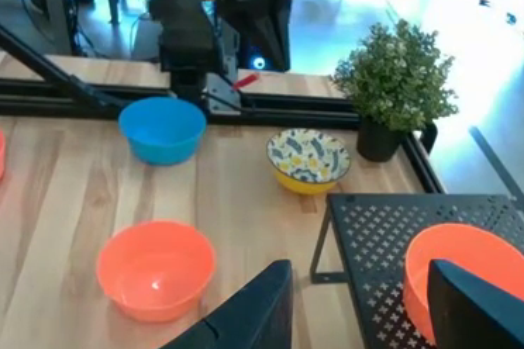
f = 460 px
What's the grasp width for the bright blue mini bowl at pixel (x=162, y=123) (centimeters)? Return JSON.
Answer: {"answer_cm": 11.3}
How far away from the viewer does the bright blue mini bowl at pixel (x=162, y=123) sit (centimeters)? Return JSON.
Answer: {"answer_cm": 69.6}
